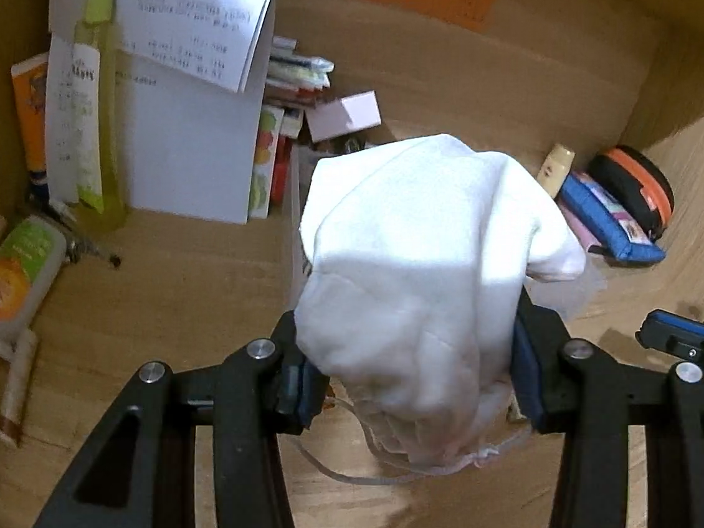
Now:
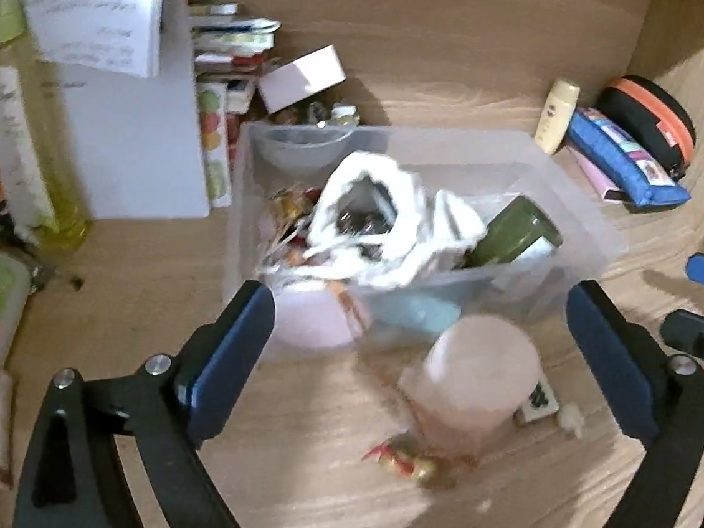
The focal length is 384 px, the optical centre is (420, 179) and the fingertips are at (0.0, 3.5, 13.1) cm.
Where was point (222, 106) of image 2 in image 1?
[276, 128]
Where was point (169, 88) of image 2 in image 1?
[240, 103]
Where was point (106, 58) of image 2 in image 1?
[196, 66]
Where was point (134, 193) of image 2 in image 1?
[178, 190]
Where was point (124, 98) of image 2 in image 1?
[192, 103]
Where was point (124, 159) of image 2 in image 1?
[177, 157]
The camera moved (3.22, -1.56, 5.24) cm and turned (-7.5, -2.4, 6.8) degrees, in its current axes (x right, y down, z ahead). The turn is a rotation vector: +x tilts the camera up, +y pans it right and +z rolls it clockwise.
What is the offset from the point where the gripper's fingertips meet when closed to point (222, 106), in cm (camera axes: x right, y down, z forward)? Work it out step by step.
Match in image 1: (276, 128)
Lens distortion: too large to triangulate
Estimated depth ≈ 25.7 cm
Right of the camera ≈ -14.9 cm
Down from the camera ≈ -5.5 cm
Offset = (right, down, depth) - fingertips = (-14.9, -5.5, 25.7) - (0.0, 3.5, 13.1) = (-14.9, -9.0, 12.6) cm
Is that point where the fingertips would close? no
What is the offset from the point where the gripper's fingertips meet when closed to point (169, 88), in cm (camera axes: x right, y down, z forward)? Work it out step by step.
Match in image 1: (240, 103)
Lens distortion: too large to triangulate
Estimated depth ≈ 21.6 cm
Right of the camera ≈ -17.2 cm
Down from the camera ≈ -6.3 cm
Offset = (right, down, depth) - fingertips = (-17.2, -6.3, 21.6) - (0.0, 3.5, 13.1) = (-17.2, -9.8, 8.5) cm
Is that point where the fingertips would close? no
